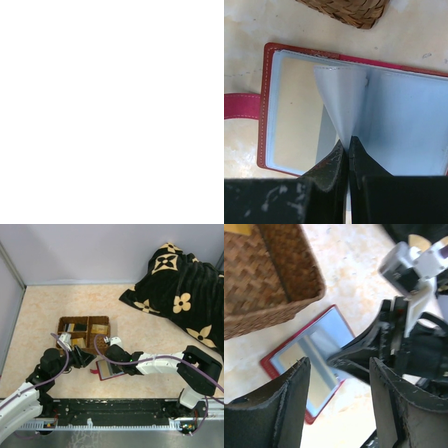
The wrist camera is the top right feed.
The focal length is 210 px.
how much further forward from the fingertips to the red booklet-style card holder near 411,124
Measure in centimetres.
Along the gripper's pointing direction, the red booklet-style card holder near 411,124 lies ahead of the fingertips by 0.9 centimetres.
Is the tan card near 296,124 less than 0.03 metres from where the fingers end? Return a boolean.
False
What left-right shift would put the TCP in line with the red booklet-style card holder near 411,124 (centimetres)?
Relative to the jaws, the side-to-side position of the red booklet-style card holder near 411,124 is 4.4 centimetres right.
